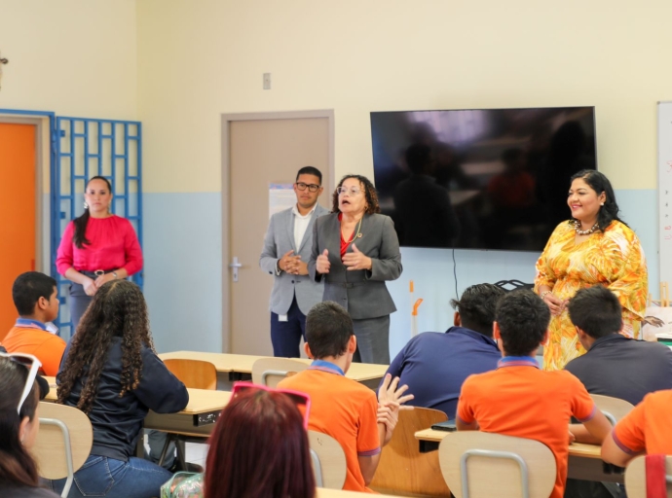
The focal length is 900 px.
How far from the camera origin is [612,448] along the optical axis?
107 inches

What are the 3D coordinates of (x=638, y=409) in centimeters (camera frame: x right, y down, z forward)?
(89, 47, 264)

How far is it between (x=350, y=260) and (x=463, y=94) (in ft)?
6.36

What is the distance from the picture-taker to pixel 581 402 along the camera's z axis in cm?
285

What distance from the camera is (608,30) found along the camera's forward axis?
5723 mm

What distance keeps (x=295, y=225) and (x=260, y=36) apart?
84.6 inches

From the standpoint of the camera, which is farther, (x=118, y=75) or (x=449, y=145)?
(x=118, y=75)

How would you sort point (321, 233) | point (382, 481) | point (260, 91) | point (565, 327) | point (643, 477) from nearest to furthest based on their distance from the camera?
point (643, 477) < point (382, 481) < point (565, 327) < point (321, 233) < point (260, 91)

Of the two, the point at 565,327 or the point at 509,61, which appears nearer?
the point at 565,327

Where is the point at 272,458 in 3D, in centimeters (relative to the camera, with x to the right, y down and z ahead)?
(-11, 35, 151)

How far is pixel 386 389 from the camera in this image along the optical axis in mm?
3176

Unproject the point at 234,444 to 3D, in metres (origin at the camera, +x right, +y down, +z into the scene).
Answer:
(-0.17, 0.33, 1.52)

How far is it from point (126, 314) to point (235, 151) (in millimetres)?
4265

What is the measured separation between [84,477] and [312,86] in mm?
4338

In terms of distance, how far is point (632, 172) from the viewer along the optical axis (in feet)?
18.6

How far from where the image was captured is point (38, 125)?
736 centimetres

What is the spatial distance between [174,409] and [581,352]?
6.90 feet

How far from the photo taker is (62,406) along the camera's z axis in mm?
3217

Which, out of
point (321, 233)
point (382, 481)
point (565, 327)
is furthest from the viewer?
point (321, 233)

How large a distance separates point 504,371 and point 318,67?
452cm

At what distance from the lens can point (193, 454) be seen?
5551 mm

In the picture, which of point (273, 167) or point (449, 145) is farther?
point (273, 167)

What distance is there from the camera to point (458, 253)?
6.43 m
